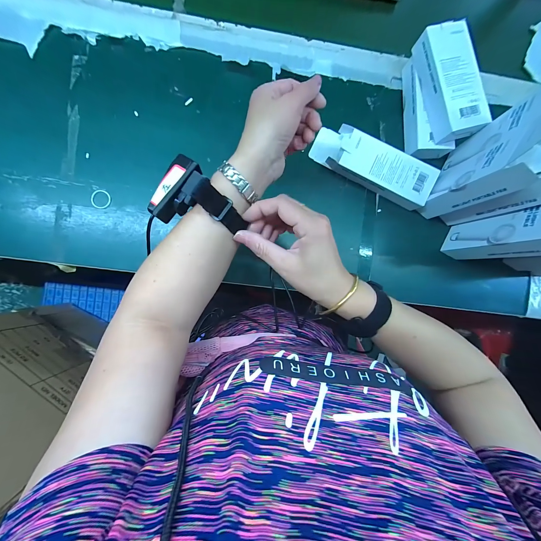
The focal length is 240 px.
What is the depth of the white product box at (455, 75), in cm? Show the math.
Opposite edges: (435, 24), (466, 137)
True span: about 18.5 cm
Span in pixels = sqrt((466 - 435)^2 + (137 - 24)^2) = 117 px
Depth = focal length * true span / span in pixels = 240 * 18.5 / 117 = 37.9 cm
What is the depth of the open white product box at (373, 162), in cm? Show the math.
Opposite edges: (316, 136), (430, 193)
True span: about 22.0 cm
Span in pixels = sqrt((430 - 316)^2 + (193 - 136)^2) = 127 px
Depth = focal length * true span / span in pixels = 240 * 22.0 / 127 = 41.6 cm
